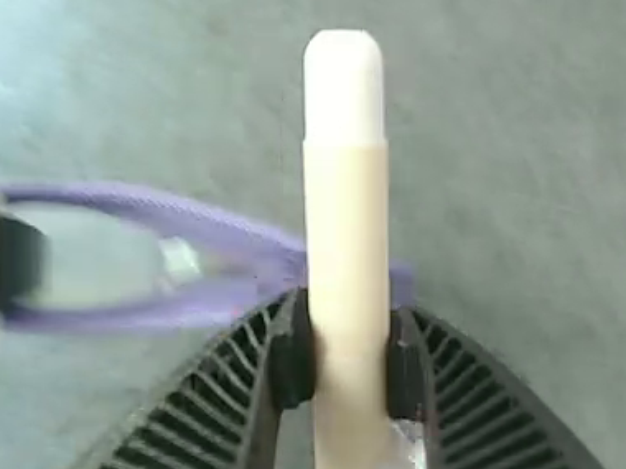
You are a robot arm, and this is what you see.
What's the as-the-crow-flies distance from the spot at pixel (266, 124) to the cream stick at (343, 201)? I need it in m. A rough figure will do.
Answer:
about 0.35m
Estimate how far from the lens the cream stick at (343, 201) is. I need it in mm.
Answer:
about 121mm
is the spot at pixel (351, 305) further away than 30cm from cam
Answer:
no
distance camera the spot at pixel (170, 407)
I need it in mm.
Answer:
about 101mm
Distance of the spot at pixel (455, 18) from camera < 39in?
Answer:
yes
